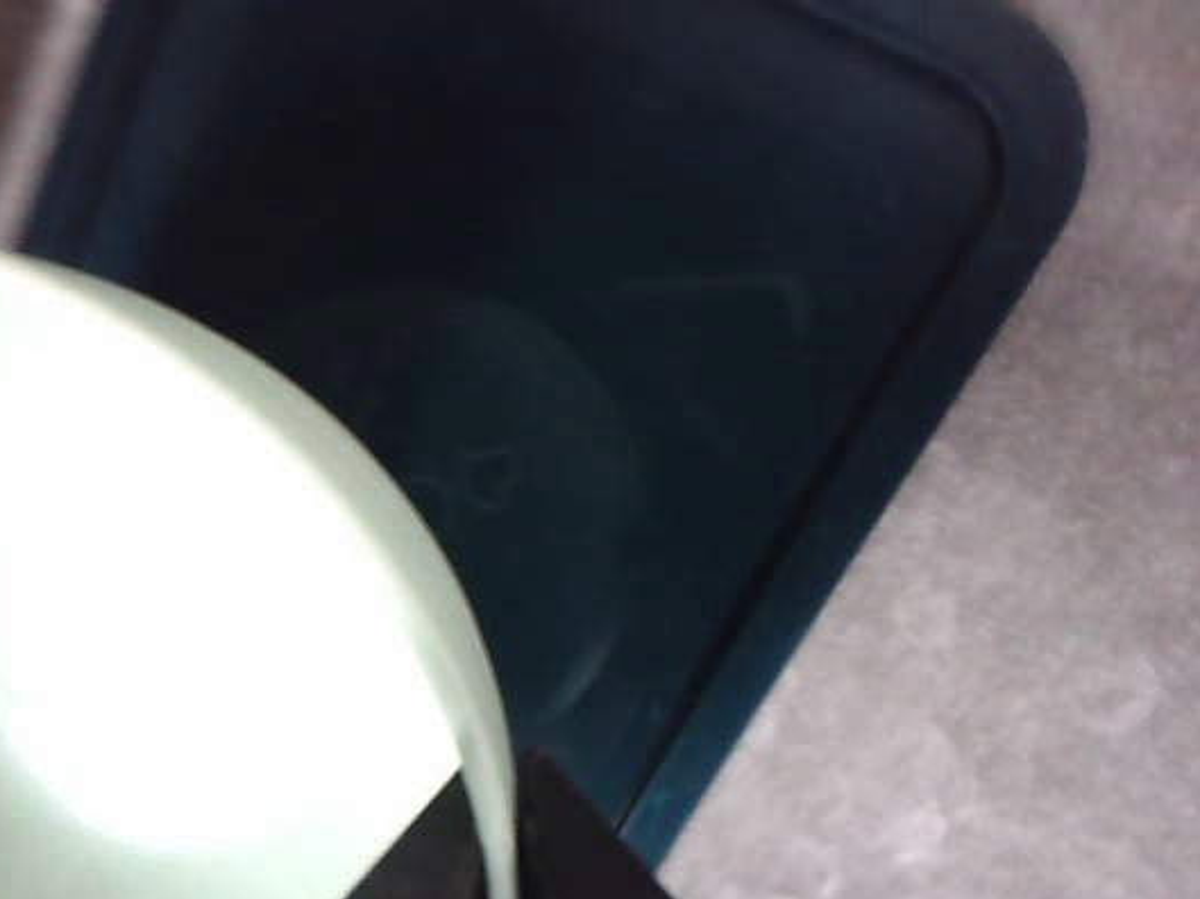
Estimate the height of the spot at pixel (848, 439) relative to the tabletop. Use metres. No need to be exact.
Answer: 0.00 metres.
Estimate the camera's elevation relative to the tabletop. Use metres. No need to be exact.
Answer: 0.18 metres.
